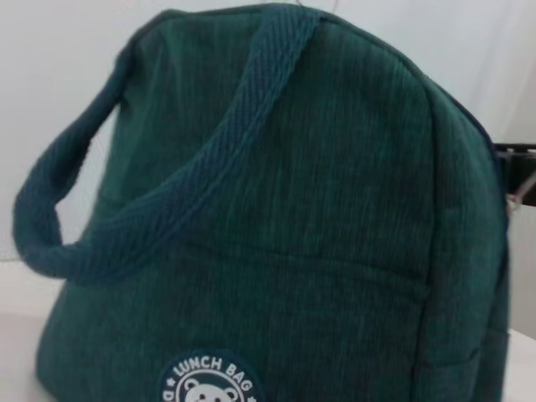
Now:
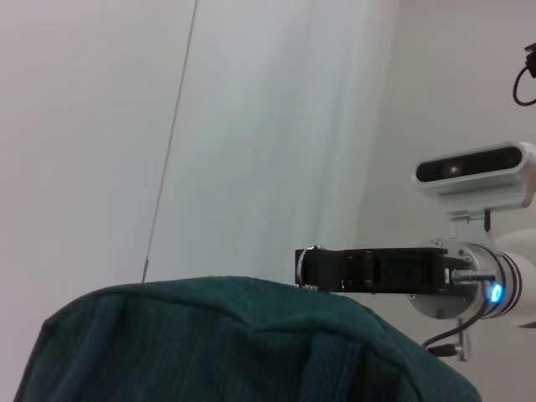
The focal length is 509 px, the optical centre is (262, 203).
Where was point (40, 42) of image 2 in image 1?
out of view
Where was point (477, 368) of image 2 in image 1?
out of view
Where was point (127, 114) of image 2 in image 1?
out of view
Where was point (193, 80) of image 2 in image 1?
out of view
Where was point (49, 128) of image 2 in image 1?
out of view
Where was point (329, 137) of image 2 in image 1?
[488, 53]
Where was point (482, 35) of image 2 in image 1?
out of view
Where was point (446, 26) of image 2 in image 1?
out of view
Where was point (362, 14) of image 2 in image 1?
out of view
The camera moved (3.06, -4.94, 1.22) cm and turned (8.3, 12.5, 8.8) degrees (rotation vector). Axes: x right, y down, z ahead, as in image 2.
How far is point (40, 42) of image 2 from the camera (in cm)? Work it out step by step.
Same point in image 1: out of view, so can't triangulate
Depth ≈ 43.5 cm
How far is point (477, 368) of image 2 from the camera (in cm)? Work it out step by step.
Same point in image 1: out of view, so can't triangulate
Depth ≈ 151.1 cm
